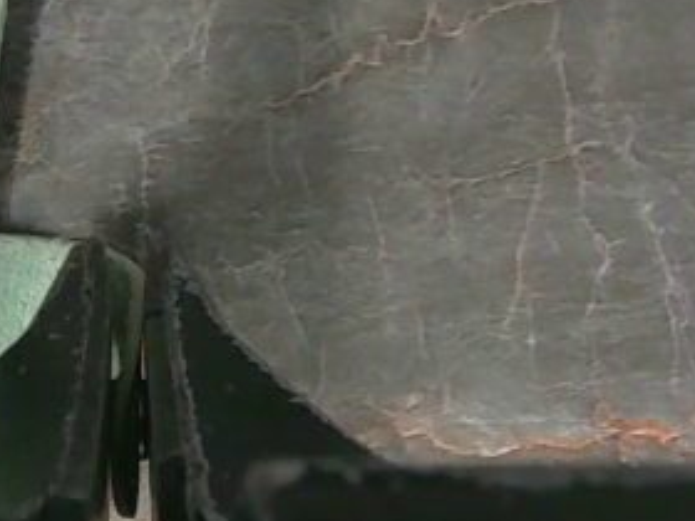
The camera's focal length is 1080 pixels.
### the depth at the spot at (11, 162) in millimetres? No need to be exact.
142

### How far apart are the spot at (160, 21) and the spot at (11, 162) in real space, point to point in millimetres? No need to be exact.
29

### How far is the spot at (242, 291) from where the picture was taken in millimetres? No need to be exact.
157

